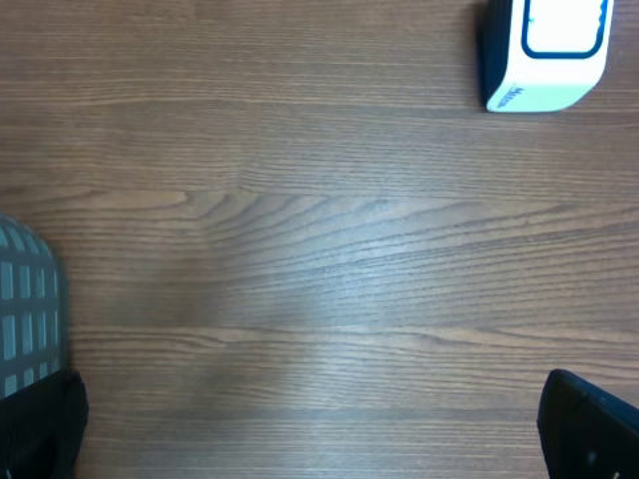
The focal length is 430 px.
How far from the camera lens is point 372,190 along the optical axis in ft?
1.359

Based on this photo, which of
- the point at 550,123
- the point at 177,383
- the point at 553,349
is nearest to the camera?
the point at 177,383

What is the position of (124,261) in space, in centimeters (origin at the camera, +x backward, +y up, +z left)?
(-38.6, -2.0, 17.7)

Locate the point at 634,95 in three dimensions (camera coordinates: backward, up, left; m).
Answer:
(-0.452, 0.149, -0.324)

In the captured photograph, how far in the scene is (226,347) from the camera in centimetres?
38.5

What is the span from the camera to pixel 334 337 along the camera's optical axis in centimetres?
39.5

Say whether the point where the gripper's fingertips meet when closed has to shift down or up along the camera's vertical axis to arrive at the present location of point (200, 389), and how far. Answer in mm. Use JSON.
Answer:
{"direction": "down", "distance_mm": 99}

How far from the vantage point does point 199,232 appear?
39.5 cm

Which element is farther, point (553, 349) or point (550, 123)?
point (550, 123)

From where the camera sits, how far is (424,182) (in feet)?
1.378

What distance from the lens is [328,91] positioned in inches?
16.61

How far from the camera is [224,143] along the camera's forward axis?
0.406 meters

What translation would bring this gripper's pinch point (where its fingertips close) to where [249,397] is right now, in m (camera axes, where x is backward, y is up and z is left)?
(-0.287, -0.107, 0.059)

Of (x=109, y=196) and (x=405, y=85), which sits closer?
(x=109, y=196)

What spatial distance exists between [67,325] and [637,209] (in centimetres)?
55.4

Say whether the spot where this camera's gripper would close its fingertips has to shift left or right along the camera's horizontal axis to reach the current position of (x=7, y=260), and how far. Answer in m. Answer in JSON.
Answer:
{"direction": "left", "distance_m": 0.194}

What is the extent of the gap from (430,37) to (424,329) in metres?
0.289

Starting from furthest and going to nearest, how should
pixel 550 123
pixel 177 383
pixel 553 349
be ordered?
pixel 550 123
pixel 553 349
pixel 177 383

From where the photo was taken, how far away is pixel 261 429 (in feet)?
1.248

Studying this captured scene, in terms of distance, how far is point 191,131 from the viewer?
1.328ft

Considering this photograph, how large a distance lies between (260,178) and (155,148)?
4.04 inches

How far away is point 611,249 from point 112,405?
0.492 meters

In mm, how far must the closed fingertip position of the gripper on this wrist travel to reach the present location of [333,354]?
307

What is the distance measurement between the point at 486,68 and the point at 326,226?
0.222 m

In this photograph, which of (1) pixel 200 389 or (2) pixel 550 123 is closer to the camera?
(1) pixel 200 389

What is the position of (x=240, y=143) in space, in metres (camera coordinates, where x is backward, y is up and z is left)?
(-0.408, 0.091, 0.076)

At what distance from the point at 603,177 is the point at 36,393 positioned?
1.645 ft
